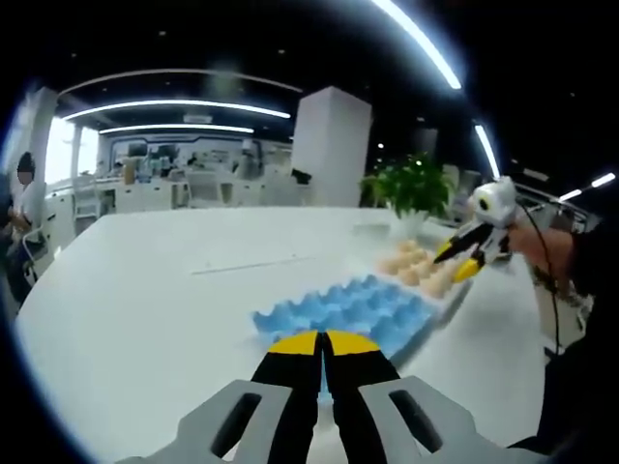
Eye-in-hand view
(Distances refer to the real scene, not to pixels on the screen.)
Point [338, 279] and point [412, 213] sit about four hundred seventy-eight millimetres from each other.
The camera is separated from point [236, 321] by two hundred forty-three millimetres.
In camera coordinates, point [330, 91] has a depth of two thousand seven hundred seventy-nine millimetres.
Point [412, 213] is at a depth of seven hundred fourteen millimetres.
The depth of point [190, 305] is two hundred forty-six millimetres.
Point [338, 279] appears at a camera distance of three hundred ninety-six millimetres.
